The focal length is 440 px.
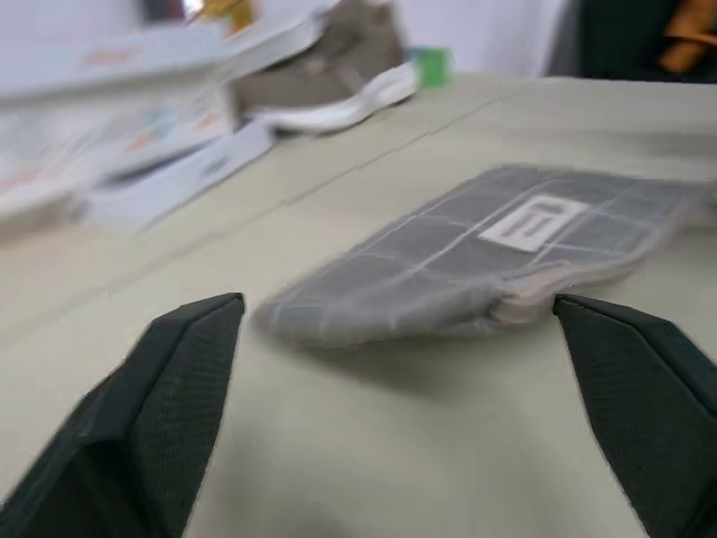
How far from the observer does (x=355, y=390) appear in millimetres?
151

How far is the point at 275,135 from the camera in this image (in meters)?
0.434

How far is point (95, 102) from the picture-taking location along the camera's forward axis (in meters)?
0.279

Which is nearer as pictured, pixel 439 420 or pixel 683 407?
pixel 683 407

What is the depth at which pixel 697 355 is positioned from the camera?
0.068m

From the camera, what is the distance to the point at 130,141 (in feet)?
0.999

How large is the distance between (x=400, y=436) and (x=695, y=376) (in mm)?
85

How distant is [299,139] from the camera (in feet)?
1.433

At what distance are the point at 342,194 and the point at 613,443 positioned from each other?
256mm

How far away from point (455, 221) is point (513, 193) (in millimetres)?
46

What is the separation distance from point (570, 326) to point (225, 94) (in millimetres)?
340

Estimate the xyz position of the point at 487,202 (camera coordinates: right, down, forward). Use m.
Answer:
(0.064, -0.035, 0.215)

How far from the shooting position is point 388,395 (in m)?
0.147

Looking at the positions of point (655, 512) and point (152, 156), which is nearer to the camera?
point (655, 512)

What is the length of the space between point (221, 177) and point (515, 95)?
1.333 feet

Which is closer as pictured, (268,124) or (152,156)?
(152,156)

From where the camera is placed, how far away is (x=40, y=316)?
0.681 ft

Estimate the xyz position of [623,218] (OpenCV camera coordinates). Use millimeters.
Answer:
(114, -24, 186)

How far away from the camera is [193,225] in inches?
11.27

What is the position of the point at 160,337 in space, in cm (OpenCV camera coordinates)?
(-3.2, 1.1, 7.1)

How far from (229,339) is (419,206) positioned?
21.2 cm

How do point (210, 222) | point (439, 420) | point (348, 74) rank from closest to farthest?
1. point (439, 420)
2. point (210, 222)
3. point (348, 74)

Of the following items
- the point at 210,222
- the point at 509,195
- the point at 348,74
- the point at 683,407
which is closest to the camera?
the point at 683,407
